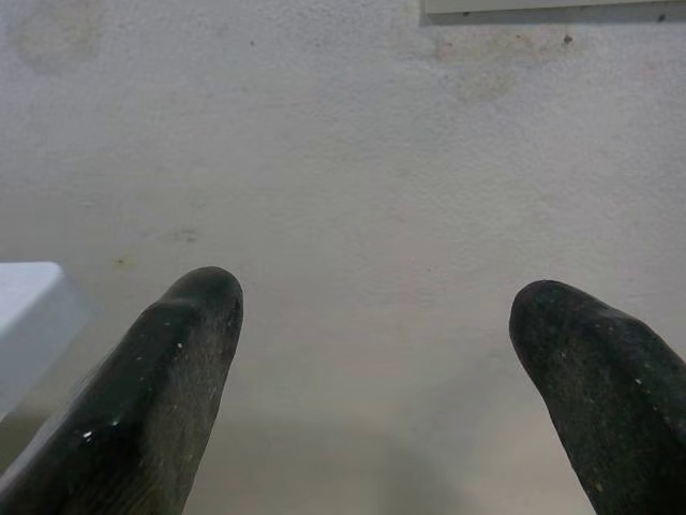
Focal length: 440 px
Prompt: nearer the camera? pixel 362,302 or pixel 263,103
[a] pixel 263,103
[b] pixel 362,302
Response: a

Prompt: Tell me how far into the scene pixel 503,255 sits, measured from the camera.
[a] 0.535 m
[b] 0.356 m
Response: b

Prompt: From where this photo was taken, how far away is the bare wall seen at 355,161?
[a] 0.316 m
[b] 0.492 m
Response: a

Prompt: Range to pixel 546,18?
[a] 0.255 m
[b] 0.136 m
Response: a

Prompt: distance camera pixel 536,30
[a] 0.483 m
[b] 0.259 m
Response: b

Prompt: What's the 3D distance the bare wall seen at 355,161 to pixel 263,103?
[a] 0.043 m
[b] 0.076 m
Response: b

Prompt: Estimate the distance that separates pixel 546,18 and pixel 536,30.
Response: 0.008 m

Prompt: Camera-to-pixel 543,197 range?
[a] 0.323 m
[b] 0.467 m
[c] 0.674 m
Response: a

